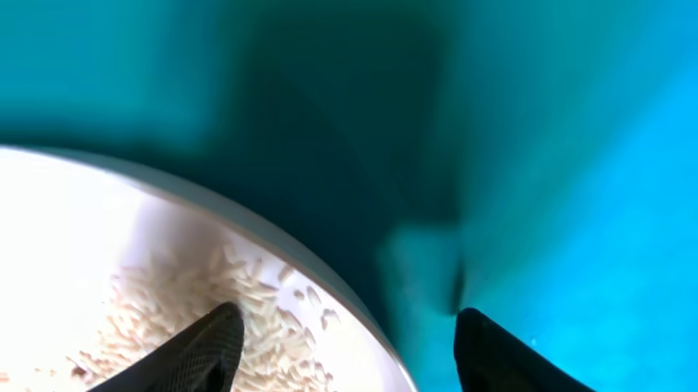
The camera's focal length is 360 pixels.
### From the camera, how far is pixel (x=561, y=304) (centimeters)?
Roughly 10.2 cm.

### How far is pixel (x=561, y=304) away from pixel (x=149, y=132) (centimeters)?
Roughly 12.0 cm.

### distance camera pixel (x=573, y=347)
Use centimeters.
Roughly 11.0 cm.

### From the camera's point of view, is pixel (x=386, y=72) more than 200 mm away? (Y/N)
N.

